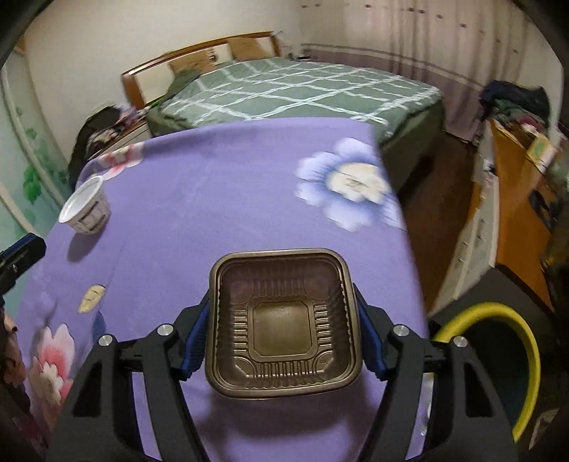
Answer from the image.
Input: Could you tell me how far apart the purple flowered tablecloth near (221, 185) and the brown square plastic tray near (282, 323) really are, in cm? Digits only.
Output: 19.2
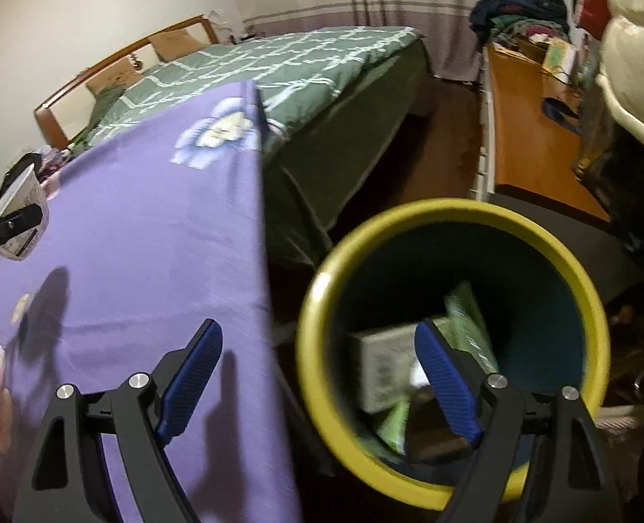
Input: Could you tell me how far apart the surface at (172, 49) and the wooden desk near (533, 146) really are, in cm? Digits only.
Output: 268.0
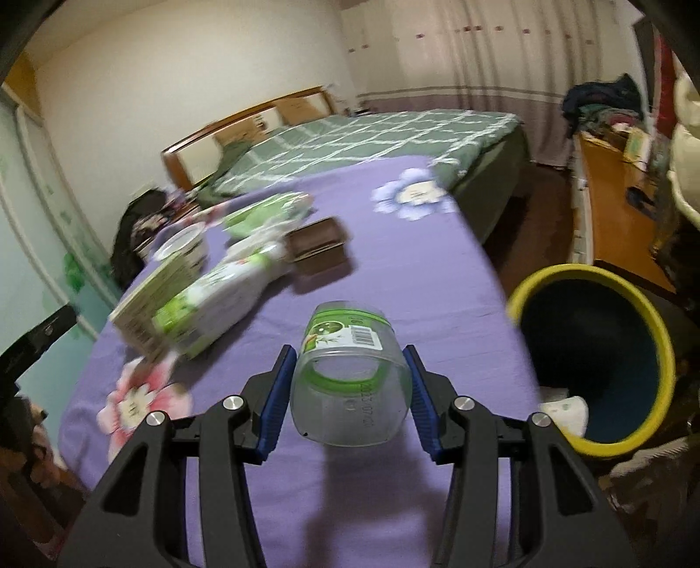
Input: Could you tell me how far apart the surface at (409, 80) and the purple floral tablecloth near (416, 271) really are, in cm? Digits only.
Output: 318.2
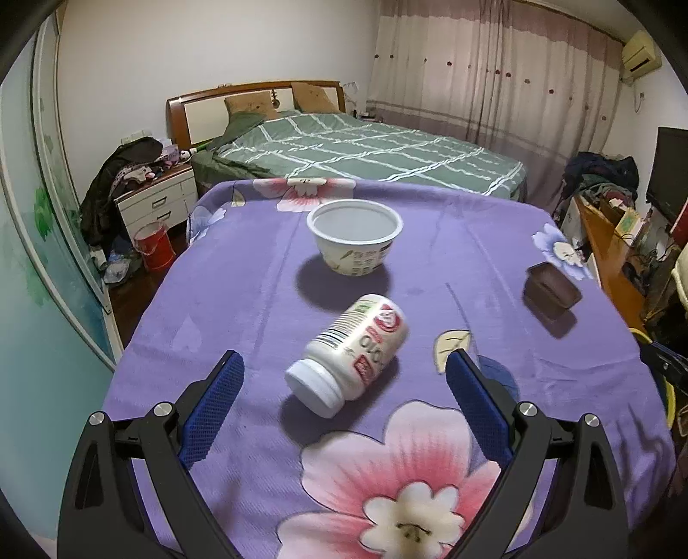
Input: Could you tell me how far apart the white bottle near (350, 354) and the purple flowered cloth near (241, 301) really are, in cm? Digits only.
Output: 13.6
